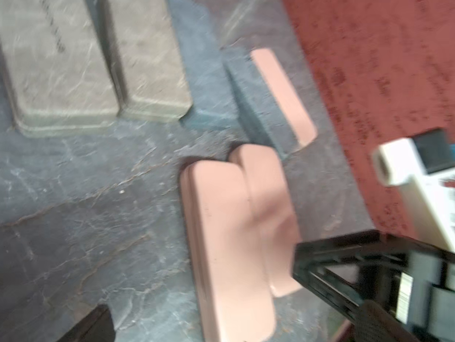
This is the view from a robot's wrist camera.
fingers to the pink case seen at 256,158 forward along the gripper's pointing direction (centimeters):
21.5
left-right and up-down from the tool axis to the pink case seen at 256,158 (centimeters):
right 2.6, down 3.2
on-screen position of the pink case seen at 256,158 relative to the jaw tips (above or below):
above
